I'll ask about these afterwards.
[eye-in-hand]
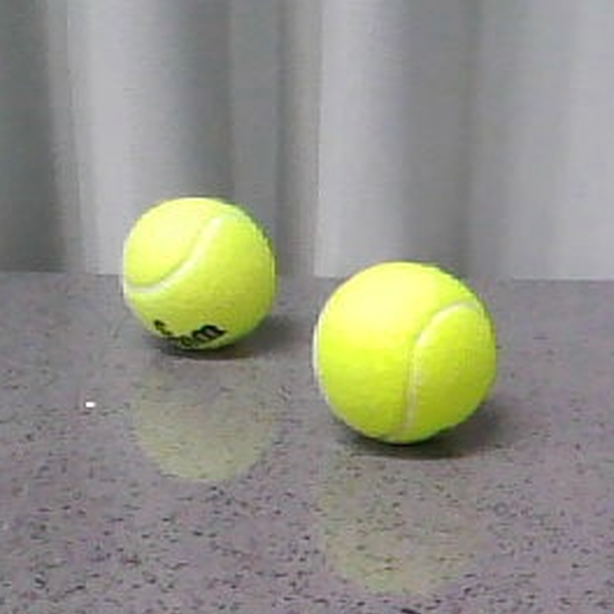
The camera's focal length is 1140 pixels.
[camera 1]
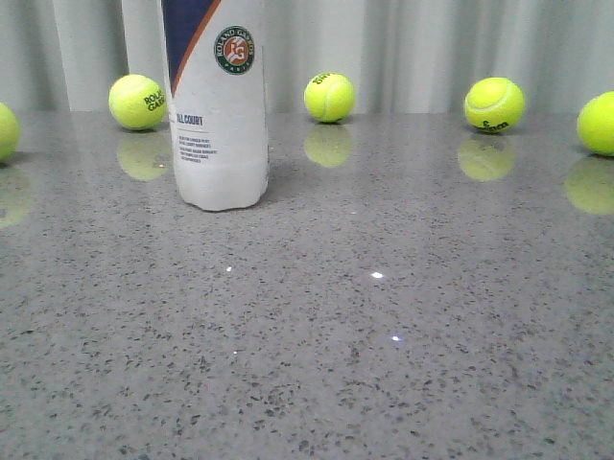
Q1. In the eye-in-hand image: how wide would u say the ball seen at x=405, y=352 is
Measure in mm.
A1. Approximately 66 millimetres

